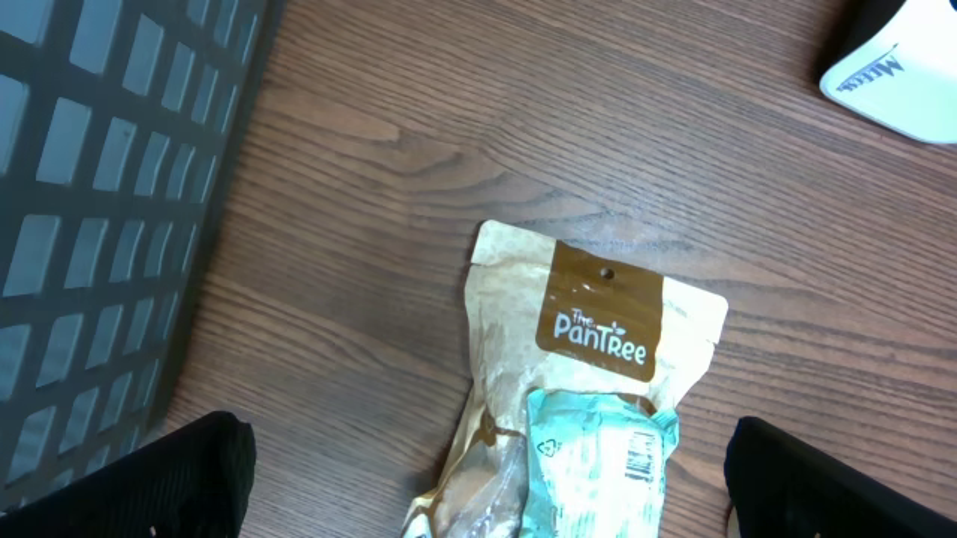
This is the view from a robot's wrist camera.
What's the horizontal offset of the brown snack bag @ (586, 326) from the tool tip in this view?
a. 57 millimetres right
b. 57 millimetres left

a.

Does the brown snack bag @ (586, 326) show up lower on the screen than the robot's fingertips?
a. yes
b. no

b.

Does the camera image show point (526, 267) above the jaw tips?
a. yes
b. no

a.

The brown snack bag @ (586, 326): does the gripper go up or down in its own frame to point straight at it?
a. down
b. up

a.

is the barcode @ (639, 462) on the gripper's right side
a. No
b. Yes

b.

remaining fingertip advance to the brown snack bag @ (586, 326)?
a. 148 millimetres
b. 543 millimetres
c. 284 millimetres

a.

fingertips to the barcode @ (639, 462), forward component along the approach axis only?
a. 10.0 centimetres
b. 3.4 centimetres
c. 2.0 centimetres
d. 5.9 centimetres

a.

